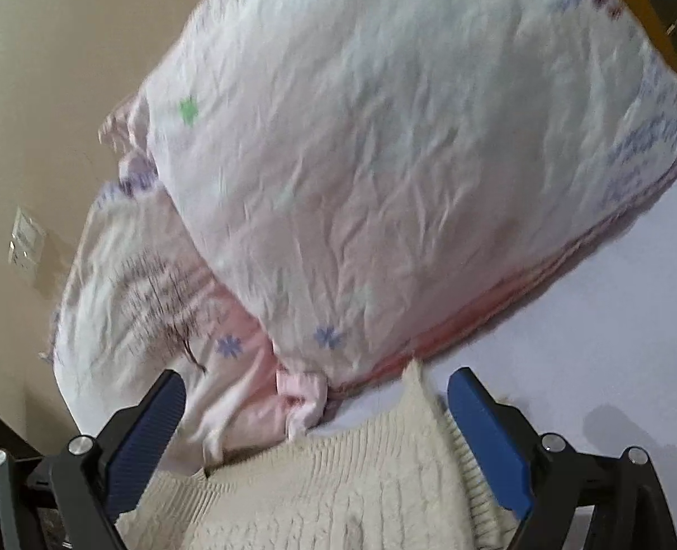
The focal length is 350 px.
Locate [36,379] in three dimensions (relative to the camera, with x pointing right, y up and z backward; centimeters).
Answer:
(-77.8, -26.8, -60.2)

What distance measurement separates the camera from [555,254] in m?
0.160

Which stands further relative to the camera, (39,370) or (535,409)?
(39,370)

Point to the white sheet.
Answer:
(655, 336)

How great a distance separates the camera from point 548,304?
15.5 centimetres

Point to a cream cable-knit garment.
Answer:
[320,531]

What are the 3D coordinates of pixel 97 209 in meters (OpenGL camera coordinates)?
(-0.216, 0.061, -0.252)

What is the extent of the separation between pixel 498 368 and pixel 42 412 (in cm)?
117.5

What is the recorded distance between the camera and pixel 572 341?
0.430ft

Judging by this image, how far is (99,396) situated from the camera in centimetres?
28.6

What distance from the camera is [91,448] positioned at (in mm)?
56

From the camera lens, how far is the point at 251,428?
245 mm

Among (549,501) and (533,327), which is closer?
(549,501)

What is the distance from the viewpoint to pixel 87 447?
2.21 inches

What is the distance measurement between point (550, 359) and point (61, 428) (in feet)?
3.971

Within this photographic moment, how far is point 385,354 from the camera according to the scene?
0.658 feet

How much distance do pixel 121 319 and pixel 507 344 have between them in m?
0.296

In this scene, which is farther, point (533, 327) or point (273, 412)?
point (273, 412)

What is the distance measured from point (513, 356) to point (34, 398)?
3.703 feet
